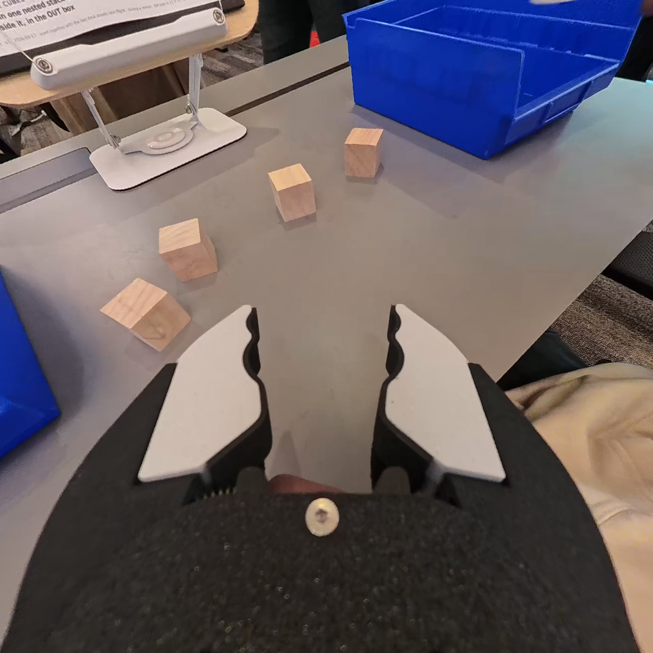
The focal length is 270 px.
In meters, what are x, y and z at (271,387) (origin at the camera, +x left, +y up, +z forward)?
(0.042, -0.047, 0.210)

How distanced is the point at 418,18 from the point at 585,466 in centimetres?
64.2

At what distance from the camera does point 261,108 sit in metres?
0.494

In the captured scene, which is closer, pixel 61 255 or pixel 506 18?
pixel 61 255

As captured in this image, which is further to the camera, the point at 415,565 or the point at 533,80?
the point at 533,80

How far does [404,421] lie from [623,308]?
1.411m

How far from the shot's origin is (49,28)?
10.39 inches

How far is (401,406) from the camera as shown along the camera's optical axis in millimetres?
75

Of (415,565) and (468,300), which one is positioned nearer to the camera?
(415,565)

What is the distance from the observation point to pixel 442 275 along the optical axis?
9.89 inches

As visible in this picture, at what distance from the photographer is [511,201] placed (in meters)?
0.296

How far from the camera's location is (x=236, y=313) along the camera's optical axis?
0.116 metres

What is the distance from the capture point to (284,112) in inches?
18.67

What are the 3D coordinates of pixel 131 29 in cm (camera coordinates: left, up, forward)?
(20.7, 31.6, 29.1)

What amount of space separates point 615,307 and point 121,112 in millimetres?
2055

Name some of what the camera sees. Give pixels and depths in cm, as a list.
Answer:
- white stand (166, 145): 42.4 cm
- grey table (441, 254): 26.5 cm

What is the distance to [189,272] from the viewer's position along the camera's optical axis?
0.273 meters

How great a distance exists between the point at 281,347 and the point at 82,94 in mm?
386
